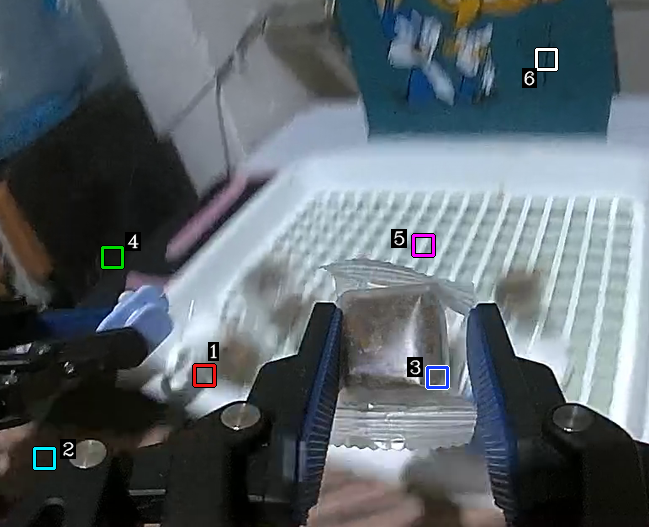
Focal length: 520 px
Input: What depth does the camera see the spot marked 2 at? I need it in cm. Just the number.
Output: 30.5
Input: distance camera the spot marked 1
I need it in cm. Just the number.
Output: 30.8
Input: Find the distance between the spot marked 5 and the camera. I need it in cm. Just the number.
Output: 35.0
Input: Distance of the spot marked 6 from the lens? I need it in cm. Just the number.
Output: 40.5
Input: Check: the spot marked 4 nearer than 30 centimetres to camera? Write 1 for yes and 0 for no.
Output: 0
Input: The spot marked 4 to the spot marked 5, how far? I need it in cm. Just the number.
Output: 39.4
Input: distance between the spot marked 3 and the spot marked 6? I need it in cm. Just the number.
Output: 39.5
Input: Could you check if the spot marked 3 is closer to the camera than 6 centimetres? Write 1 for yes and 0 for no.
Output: 0
